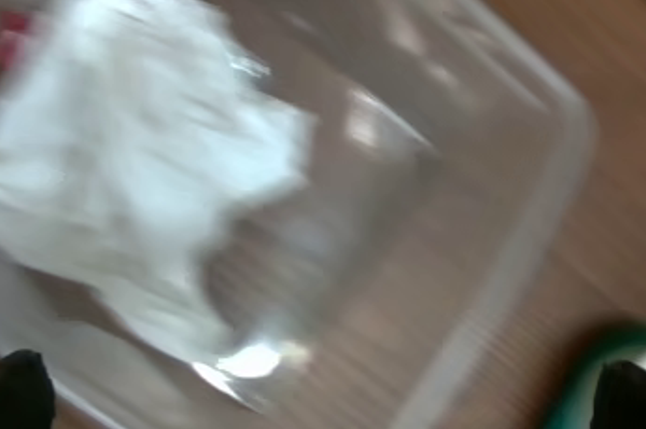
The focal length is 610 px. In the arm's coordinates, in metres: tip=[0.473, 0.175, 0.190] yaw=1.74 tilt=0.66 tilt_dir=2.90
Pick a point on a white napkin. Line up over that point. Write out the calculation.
White napkin: at (71, 133)
Where the gripper would land: (199, 301)
Offset right in the picture ≈ -0.054 m
Offset up in the picture ≈ 0.067 m
Picture right, in the arm's axes = (cos(yaw), sin(yaw)) = (cos(1.74), sin(1.74)) = (-0.168, 0.986)
Picture up, in the arm's axes = (-sin(yaw), cos(yaw)) = (-0.986, -0.168)
Move = offset right × picture right + offset up × picture up = -0.054 × (-0.168, 0.986) + 0.067 × (-0.986, -0.168) = (-0.057, -0.065) m
Goal = tip + move = (0.473, 0.175) + (-0.057, -0.065) = (0.416, 0.110) m
Distance to move = √((-0.057)² + (-0.065)²) = 0.086 m
Lined up already (within 0.02 m)? 0.086 ≥ 0.02, so no
